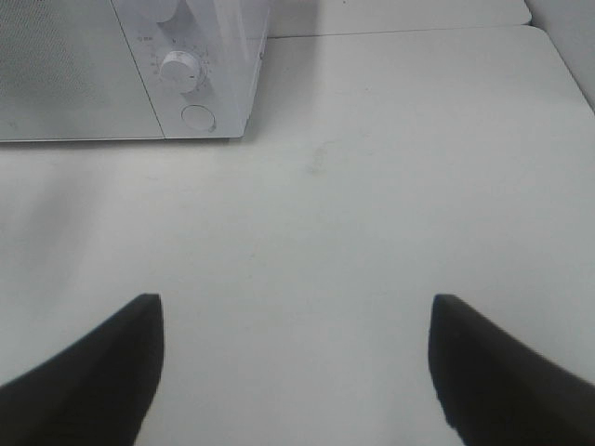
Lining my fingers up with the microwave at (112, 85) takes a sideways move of 186 mm left.
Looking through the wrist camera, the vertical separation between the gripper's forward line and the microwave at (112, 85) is 15 mm up.
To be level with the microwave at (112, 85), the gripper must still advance 404 mm.
